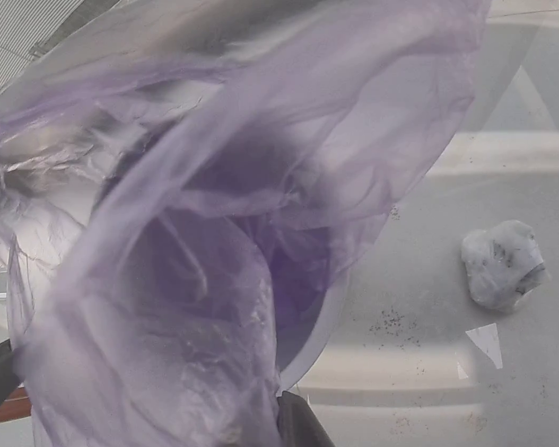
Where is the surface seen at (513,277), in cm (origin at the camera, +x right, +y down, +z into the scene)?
(24.2, 4.9, 22.8)

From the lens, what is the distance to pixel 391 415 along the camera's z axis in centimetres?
30.0

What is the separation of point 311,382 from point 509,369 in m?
0.270

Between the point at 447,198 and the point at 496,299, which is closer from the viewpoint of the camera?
the point at 496,299

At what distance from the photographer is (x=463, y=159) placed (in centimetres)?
33.0

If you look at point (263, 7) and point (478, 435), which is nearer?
point (478, 435)

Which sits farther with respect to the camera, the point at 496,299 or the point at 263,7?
the point at 263,7

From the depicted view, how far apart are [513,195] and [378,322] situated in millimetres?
250

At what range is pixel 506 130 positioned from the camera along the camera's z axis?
0.313 meters

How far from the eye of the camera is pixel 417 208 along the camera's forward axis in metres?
0.343

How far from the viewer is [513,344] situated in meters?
0.265

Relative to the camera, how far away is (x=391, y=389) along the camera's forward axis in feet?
1.015

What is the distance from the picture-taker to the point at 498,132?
0.317 metres

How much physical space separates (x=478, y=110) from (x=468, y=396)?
388mm

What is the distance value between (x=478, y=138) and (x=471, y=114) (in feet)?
0.122

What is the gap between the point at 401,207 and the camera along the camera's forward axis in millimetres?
350

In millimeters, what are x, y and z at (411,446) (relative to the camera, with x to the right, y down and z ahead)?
(181, 295, 278)

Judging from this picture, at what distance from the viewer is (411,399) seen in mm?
297

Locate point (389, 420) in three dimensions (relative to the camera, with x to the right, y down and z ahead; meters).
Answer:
(0.150, 0.259, 0.299)

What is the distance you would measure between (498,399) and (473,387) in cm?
4.1

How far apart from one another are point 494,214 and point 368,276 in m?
0.188
